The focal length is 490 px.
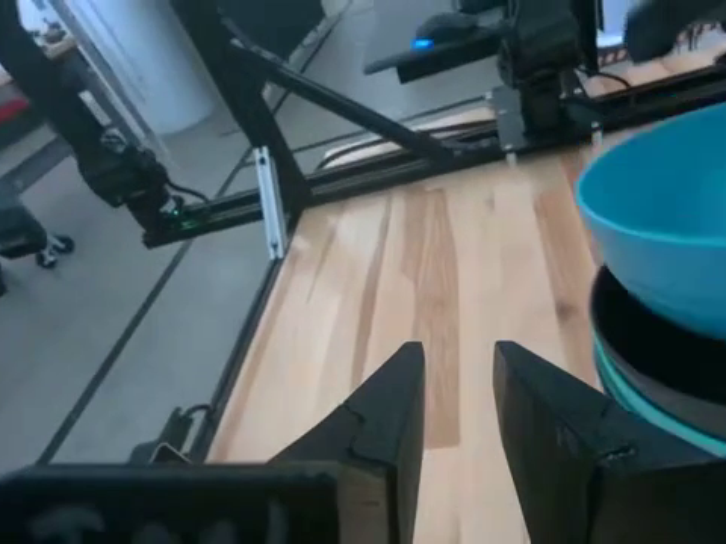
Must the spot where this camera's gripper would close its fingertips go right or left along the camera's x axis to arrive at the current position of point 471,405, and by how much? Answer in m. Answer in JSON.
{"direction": "right", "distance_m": 0.065}

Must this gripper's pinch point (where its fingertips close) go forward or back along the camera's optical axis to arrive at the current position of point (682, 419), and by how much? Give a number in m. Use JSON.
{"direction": "forward", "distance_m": 0.074}

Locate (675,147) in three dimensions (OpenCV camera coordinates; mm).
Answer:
(169, -68, 250)

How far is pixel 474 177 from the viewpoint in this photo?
24.80 inches

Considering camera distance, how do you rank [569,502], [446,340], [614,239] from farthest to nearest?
[446,340]
[614,239]
[569,502]

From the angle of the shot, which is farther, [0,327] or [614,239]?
[0,327]

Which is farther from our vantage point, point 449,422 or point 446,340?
point 446,340

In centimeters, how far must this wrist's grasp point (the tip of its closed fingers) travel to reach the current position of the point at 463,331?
34.3

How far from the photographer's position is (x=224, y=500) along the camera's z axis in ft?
0.118

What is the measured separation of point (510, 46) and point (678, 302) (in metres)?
0.467

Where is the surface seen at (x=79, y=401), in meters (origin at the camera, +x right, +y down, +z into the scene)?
(-1.129, 0.519, 2.074)

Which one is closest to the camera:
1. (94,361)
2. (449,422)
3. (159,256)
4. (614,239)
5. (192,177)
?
(614,239)

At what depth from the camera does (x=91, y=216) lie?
3.684 metres

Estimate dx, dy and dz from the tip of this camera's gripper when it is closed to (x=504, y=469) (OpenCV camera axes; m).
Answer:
(0.077, 0.118, 0.226)

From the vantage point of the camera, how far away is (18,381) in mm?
2367

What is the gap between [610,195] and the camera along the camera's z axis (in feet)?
0.782

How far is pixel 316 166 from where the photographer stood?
776 millimetres

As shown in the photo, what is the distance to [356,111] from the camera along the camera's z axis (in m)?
0.628

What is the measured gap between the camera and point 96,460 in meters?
1.774

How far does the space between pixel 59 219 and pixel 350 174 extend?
12.526 feet

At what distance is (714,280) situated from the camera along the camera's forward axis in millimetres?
157

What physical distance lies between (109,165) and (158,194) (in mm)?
75

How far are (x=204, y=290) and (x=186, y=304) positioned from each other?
0.099 meters

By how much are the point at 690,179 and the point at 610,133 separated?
1.249ft

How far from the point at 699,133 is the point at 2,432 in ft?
8.465

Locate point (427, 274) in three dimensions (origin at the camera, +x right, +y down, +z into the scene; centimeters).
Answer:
(6.9, 0.2, 52.1)

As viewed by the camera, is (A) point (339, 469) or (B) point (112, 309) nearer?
(A) point (339, 469)
